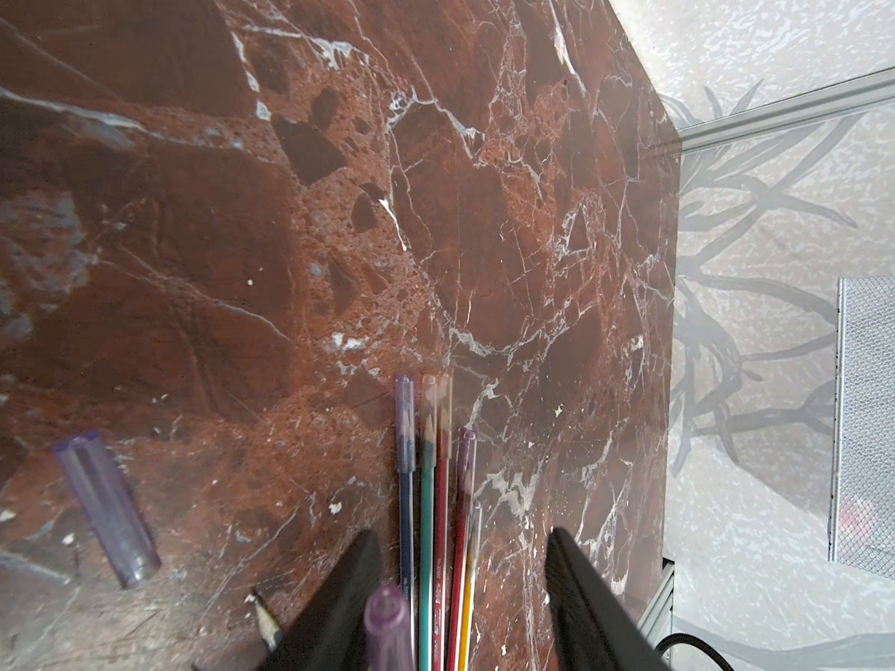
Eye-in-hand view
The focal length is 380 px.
Question: Quick one: fingertip distance to the purple cap at <389, 623> (m)?
Answer: 0.024m

